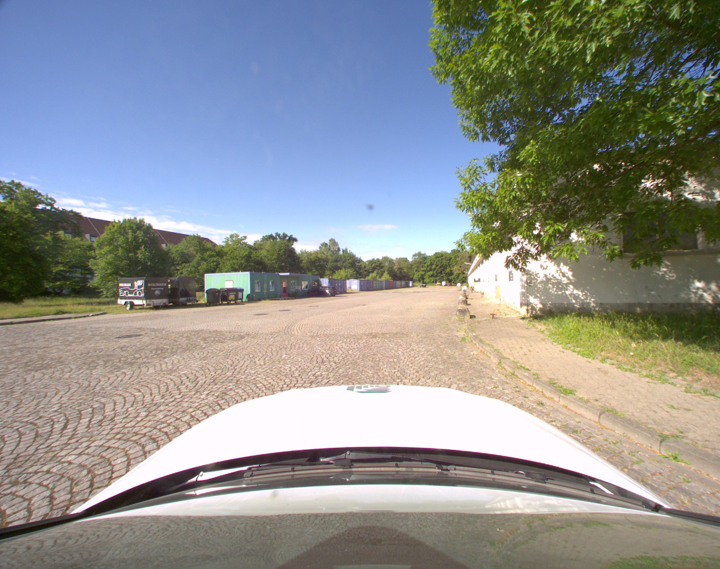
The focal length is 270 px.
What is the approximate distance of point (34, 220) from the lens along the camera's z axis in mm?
28005

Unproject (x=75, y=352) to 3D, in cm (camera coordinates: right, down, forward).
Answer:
(-719, 171, 669)

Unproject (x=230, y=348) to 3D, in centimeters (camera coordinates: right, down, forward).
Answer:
(-337, 163, 676)

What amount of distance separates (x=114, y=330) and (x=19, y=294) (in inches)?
1126

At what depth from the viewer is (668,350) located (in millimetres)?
4301

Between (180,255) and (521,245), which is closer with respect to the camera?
(521,245)

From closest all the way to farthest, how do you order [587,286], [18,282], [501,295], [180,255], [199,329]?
[587,286], [199,329], [501,295], [18,282], [180,255]

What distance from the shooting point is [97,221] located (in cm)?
6732

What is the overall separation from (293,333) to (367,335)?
259cm

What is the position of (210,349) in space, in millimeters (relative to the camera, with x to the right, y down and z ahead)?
(-3853, 1638, 6703)

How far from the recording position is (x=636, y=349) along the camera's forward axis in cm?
462

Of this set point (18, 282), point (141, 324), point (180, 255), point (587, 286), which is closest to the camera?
point (587, 286)

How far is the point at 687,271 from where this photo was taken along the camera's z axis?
8107mm

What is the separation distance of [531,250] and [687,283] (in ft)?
19.1

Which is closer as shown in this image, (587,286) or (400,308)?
(587,286)

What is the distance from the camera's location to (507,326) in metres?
7.95

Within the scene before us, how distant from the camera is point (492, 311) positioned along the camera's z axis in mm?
12135

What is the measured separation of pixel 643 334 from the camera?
505 cm

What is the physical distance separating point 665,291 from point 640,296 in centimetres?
61

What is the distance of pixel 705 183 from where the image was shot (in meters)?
7.94

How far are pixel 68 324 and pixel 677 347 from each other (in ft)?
69.5

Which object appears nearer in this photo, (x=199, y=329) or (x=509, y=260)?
(x=509, y=260)

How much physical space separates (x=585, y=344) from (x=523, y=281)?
4770mm
